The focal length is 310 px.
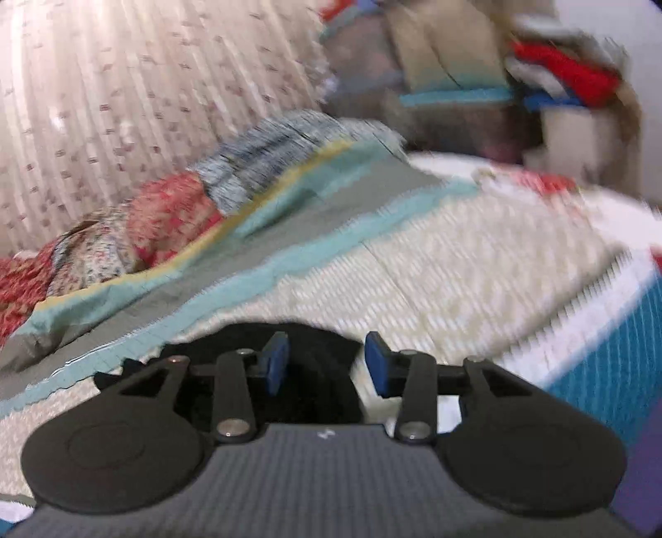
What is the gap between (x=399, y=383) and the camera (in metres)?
0.087

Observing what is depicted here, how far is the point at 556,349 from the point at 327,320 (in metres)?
0.230

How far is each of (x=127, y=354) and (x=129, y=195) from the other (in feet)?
3.006

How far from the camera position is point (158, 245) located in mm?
597

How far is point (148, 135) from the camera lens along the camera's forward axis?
1.018 meters

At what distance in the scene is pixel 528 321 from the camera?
221 millimetres

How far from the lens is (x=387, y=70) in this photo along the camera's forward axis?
791mm

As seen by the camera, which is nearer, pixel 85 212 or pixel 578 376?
pixel 578 376

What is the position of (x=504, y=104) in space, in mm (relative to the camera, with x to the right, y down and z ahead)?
(341, -317, 461)

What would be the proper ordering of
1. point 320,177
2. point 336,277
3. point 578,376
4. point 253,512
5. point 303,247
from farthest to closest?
point 320,177, point 303,247, point 336,277, point 578,376, point 253,512

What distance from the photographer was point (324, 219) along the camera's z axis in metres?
0.557

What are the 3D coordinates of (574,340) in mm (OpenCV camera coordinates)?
(195, 56, 182)

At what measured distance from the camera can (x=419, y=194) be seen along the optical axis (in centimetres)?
51.4

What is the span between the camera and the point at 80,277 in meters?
0.564

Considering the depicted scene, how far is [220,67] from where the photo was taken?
39.78 inches

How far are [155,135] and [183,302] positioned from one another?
0.924m

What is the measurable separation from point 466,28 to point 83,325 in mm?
1013

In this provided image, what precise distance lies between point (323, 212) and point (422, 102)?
1.300ft

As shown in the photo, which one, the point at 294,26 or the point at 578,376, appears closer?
the point at 578,376

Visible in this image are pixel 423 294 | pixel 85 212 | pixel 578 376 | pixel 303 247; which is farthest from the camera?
pixel 85 212

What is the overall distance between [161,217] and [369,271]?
1.606ft

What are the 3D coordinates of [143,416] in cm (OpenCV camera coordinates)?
(-4.0, 3.2, 5.4)

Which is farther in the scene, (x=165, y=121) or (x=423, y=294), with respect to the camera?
(x=165, y=121)
